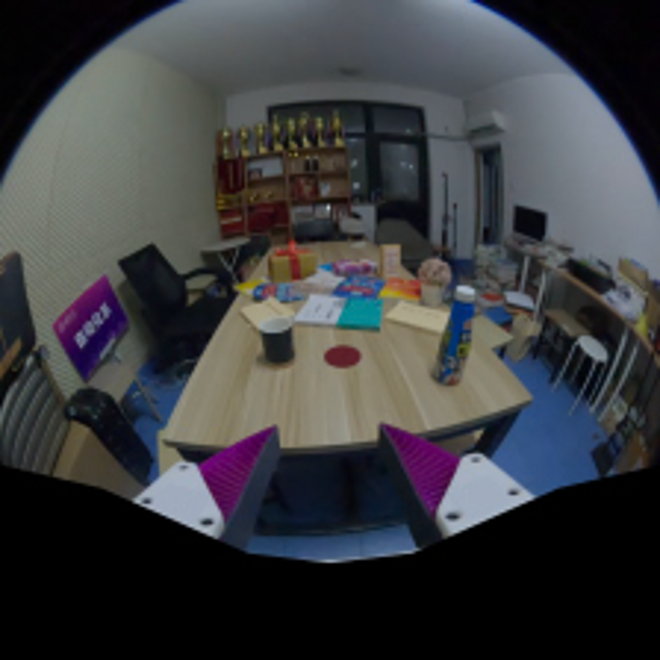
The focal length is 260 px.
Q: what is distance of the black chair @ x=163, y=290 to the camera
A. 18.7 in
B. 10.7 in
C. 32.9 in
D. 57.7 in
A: D
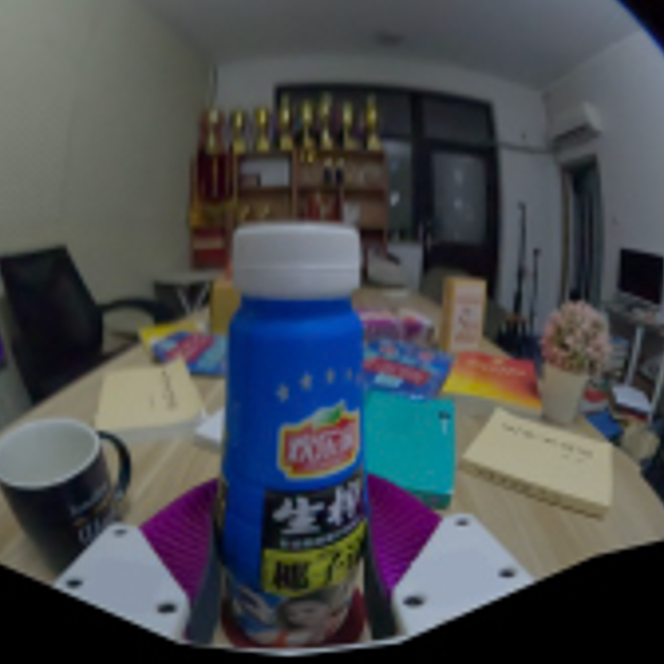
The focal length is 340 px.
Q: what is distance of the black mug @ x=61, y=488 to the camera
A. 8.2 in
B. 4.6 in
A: B
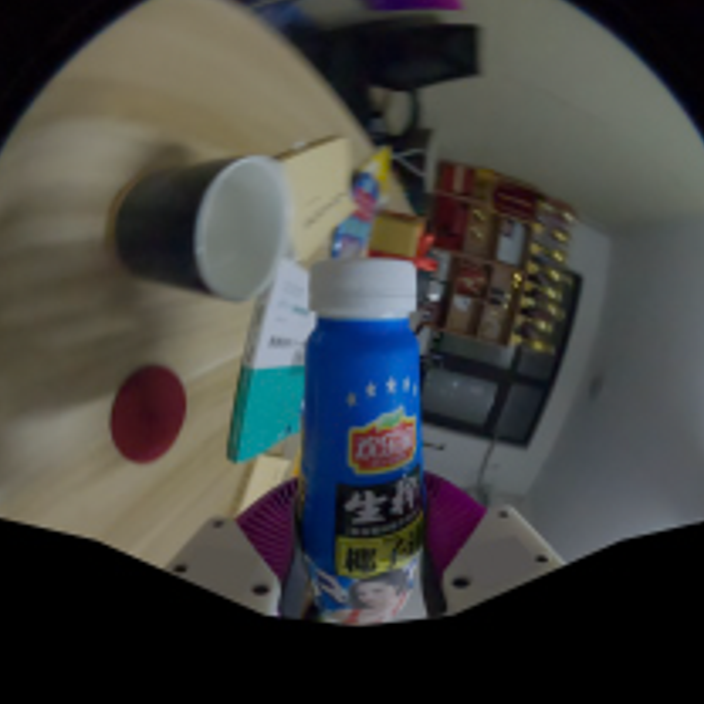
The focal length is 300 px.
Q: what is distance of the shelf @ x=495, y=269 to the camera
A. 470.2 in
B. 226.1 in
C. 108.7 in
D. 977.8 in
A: C
